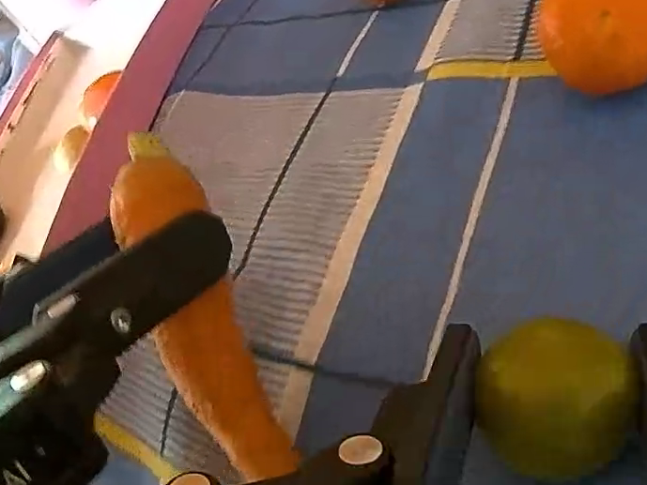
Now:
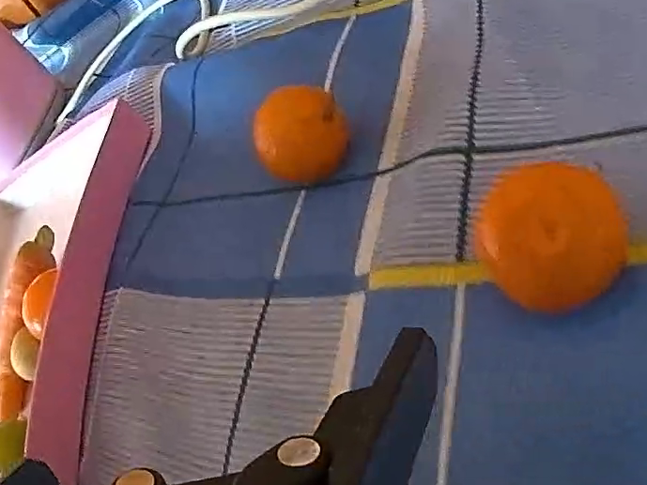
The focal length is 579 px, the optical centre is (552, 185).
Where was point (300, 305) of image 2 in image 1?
[358, 96]
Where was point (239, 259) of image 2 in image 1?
[305, 63]
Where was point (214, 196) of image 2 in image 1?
[288, 17]
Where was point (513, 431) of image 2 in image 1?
[543, 194]
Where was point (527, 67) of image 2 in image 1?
out of view
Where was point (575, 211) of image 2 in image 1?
out of view
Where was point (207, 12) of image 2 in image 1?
out of view
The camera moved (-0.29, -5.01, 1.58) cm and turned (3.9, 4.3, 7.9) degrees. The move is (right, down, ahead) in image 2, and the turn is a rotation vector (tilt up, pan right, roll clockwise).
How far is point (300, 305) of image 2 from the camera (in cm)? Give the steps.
In image 1: (358, 96)
Lens distortion: too large to triangulate
Depth by eye: about 18.4 cm
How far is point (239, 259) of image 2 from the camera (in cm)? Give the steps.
In image 1: (305, 63)
Lens distortion: too large to triangulate
Depth by eye: about 20.4 cm
